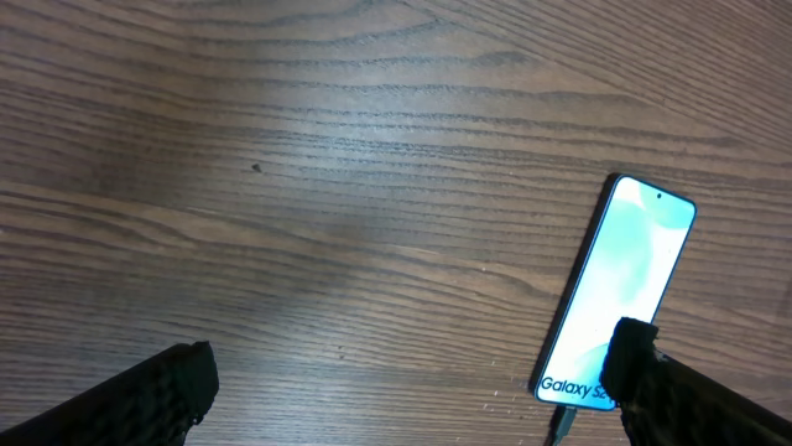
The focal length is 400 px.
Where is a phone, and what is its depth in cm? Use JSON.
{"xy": [641, 221], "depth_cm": 25.7}
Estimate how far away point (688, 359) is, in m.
0.311
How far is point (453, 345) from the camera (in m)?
0.244
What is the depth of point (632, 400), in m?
0.084
